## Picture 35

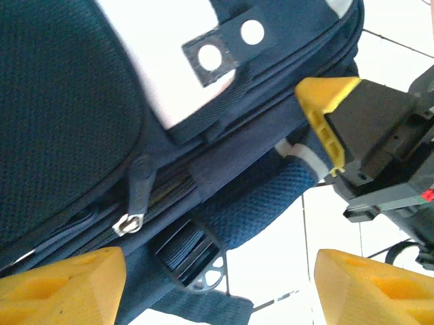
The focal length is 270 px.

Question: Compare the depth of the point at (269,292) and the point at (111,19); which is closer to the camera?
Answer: the point at (111,19)

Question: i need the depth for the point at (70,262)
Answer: approx. 78 millimetres

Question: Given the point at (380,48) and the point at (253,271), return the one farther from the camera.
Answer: the point at (380,48)

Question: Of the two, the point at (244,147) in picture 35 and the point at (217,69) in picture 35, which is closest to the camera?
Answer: the point at (217,69) in picture 35

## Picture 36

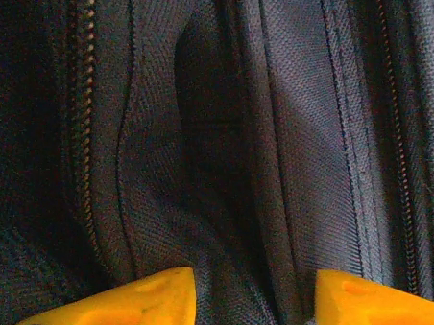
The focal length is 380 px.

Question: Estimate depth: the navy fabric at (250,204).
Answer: approx. 94 millimetres

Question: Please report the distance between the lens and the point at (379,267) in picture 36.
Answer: approx. 97 millimetres

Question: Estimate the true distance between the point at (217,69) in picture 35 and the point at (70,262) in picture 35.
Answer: approx. 120 millimetres

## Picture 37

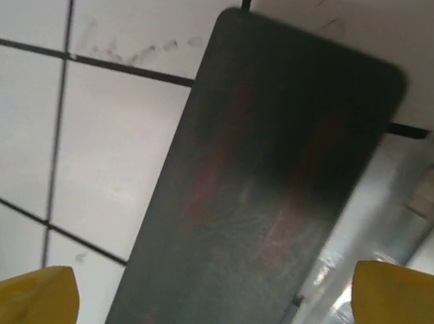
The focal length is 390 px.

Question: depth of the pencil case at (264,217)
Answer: approx. 151 millimetres

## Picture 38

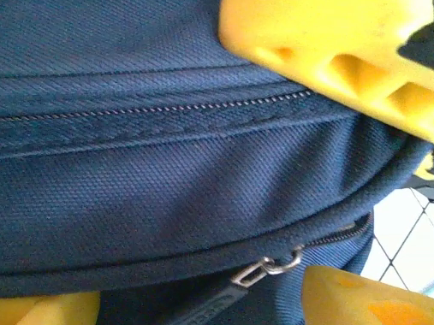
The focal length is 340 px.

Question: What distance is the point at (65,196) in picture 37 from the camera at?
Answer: approx. 223 millimetres

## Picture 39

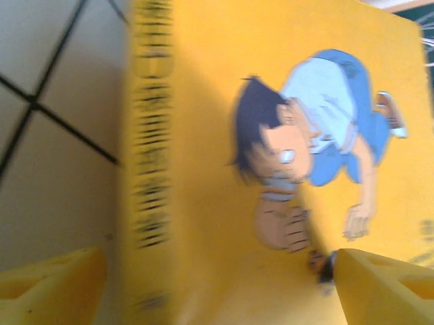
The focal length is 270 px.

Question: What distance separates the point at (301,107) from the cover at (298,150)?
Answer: approx. 16 millimetres

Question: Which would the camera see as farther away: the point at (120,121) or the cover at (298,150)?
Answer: the point at (120,121)

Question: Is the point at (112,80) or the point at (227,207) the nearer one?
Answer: the point at (227,207)

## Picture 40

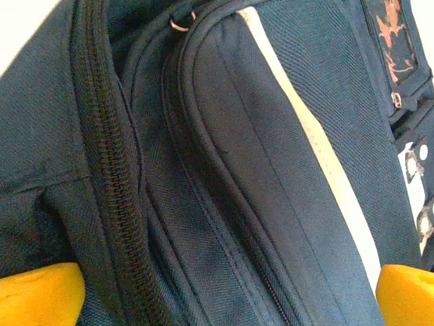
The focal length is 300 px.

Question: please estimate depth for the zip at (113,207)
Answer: approx. 86 millimetres

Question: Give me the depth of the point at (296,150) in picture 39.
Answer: approx. 94 millimetres

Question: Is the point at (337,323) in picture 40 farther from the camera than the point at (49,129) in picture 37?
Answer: no

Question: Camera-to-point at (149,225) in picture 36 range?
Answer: approx. 86 millimetres

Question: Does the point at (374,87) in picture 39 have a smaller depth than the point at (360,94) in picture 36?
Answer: no

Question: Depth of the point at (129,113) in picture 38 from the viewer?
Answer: approx. 75 millimetres

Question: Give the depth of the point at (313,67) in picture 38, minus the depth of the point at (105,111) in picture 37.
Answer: -134 millimetres

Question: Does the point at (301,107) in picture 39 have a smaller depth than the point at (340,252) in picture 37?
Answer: yes

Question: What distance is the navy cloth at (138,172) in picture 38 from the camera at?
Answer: approx. 76 millimetres

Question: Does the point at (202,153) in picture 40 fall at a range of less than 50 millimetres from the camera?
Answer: no

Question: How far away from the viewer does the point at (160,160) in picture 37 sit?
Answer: approx. 190 millimetres

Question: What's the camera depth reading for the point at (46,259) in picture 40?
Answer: approx. 97 millimetres

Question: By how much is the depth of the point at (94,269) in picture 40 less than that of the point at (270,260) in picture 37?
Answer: 64 millimetres

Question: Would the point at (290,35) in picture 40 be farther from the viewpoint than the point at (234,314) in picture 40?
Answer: yes

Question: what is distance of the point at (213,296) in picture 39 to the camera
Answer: approx. 77 millimetres

